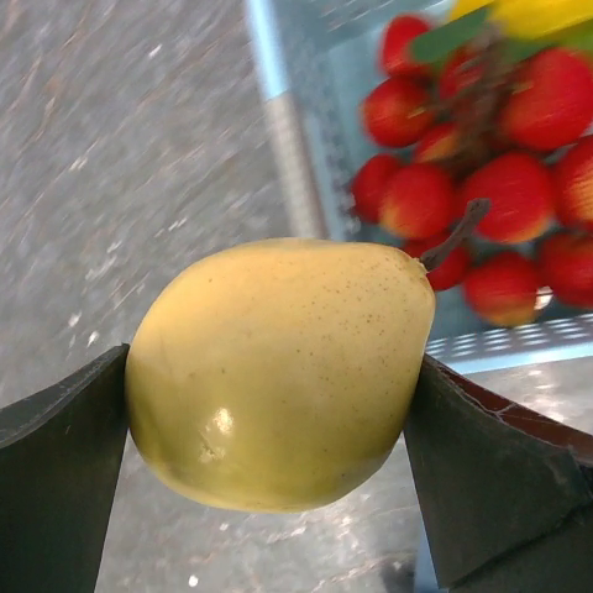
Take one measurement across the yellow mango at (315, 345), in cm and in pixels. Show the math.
Physical span ≈ 6.3 cm
Edges: (295, 239), (344, 495)
Span in the image = √((344 − 295)² + (495 − 239)²) = 261 px
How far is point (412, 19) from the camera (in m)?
0.250
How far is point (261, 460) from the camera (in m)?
0.105
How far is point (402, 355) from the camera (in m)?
0.110
